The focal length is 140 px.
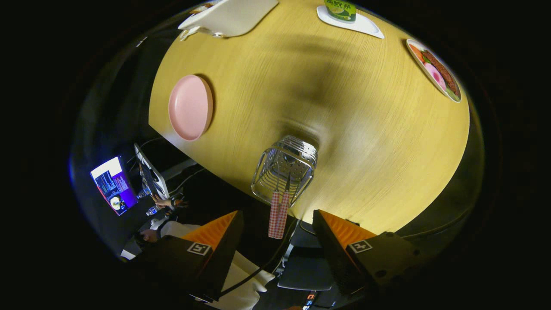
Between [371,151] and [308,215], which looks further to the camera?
[308,215]

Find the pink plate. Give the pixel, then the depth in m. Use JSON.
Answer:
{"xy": [190, 107], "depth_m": 0.320}

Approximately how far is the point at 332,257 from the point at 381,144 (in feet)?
0.779

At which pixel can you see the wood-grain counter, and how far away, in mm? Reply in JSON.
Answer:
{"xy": [365, 142], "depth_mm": 224}

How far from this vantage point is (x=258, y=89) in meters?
0.249

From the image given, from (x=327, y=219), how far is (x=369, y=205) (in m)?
0.232

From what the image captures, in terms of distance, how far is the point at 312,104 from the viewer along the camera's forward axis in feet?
0.757

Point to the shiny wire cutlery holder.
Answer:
(285, 169)

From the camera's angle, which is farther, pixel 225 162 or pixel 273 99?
pixel 225 162

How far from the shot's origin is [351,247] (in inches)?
2.59

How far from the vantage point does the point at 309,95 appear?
8.87 inches

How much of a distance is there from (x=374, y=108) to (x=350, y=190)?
199mm

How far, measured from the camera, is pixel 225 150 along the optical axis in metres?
0.346

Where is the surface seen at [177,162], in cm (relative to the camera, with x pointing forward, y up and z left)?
(118.2, -2.0, 103.1)

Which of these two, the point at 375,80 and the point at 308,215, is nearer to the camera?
the point at 375,80

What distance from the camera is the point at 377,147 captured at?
8.62 inches

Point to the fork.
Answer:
(273, 214)

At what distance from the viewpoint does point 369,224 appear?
28.8 cm

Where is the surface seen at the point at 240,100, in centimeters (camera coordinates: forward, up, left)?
(27.2, 14.9, 8.2)

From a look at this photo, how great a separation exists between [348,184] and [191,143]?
45.5 cm

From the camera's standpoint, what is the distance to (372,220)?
281 millimetres
